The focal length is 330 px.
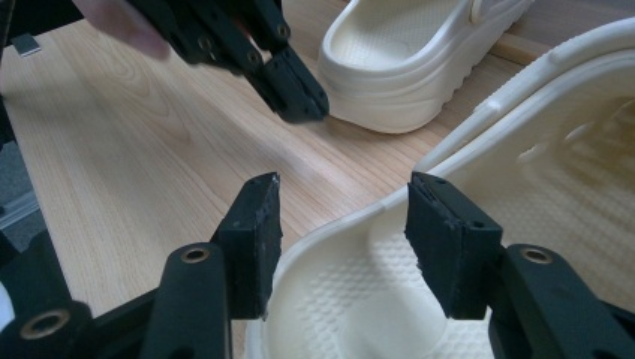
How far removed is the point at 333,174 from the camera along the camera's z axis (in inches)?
7.94

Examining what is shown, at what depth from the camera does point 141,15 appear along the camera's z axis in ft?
0.429

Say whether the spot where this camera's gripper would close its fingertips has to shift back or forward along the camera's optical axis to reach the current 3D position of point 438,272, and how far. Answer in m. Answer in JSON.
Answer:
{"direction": "back", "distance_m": 0.032}

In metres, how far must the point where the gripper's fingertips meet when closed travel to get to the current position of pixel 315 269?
0.029

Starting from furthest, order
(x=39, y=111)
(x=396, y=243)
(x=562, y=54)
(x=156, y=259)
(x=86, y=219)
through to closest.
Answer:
(x=39, y=111), (x=86, y=219), (x=156, y=259), (x=396, y=243), (x=562, y=54)

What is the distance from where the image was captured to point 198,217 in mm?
191

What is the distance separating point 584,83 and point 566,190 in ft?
0.249

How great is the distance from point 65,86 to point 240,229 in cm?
32.9

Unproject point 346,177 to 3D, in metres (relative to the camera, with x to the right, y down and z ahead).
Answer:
(0.018, -0.001, 0.199)

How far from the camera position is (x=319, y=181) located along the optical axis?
0.199m

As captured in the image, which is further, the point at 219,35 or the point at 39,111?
the point at 39,111

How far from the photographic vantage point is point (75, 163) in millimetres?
231

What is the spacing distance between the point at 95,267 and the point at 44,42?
1.068ft

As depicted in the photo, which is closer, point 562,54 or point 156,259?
point 562,54

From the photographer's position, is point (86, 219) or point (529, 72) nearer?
point (529, 72)

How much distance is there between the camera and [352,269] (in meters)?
0.128

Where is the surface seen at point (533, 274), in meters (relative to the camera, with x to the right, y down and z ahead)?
(0.041, 0.018, 0.060)

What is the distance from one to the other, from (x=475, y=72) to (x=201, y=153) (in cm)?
21.5

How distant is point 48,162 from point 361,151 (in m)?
0.225

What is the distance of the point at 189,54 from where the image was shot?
0.142m

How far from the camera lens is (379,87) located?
187 millimetres

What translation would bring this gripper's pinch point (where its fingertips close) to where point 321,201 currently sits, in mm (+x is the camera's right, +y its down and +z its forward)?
(-6, 6, 77)

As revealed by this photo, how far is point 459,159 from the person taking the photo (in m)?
0.115

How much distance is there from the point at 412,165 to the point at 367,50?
0.088 metres

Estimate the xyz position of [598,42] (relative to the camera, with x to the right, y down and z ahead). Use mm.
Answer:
(81, -39, 93)

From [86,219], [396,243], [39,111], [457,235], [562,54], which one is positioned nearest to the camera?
[457,235]

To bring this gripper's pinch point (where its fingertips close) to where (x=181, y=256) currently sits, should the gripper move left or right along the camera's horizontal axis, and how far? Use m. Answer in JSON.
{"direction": "left", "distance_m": 0.037}
